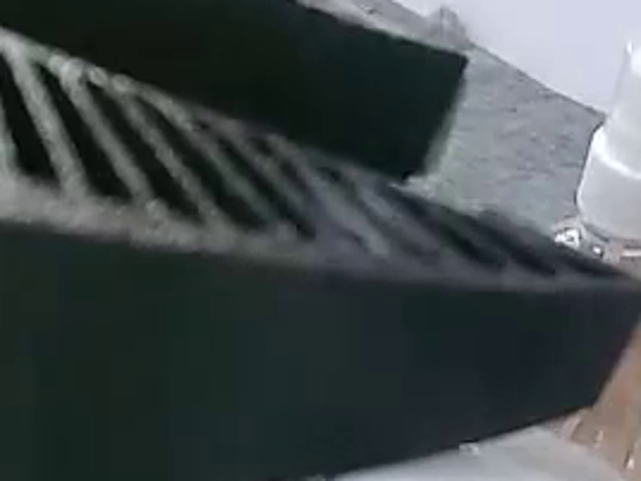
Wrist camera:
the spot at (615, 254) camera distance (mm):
242
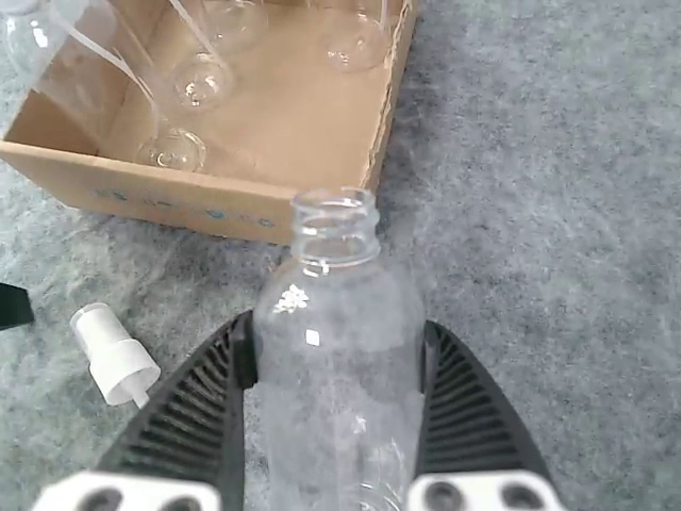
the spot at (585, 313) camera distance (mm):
205
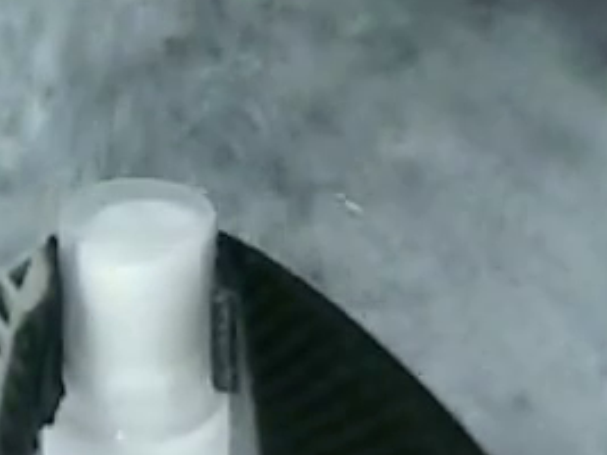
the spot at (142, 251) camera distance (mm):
124
